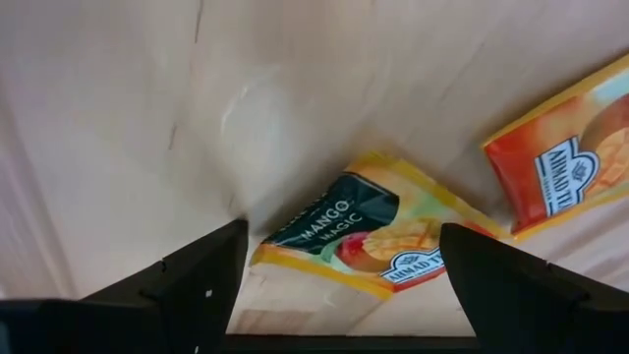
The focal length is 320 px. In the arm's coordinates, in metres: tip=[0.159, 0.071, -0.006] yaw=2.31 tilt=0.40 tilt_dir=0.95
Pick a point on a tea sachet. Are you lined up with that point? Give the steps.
Tea sachet: at (359, 236)
Going straight down, the gripper lands at: (345, 231)
Offset right in the picture ≈ 0.005 m
Offset up in the picture ≈ -0.003 m
Picture right, in the arm's axes = (cos(yaw), sin(yaw)) = (cos(2.31), sin(2.31)) = (-0.674, 0.739)
Picture up, in the arm's axes = (-sin(yaw), cos(yaw)) = (-0.739, -0.674)
Move = offset right × picture right + offset up × picture up = 0.005 × (-0.674, 0.739) + (-0.003) × (-0.739, -0.674) = (-0.001, 0.006) m
New position = tip + move = (0.159, 0.071) + (-0.001, 0.006) = (0.158, 0.077) m
Length of the move = √((-0.001)² + 0.006²) = 0.006 m
Lined up (within 0.02 m)? 0.006 < 0.02, so yes
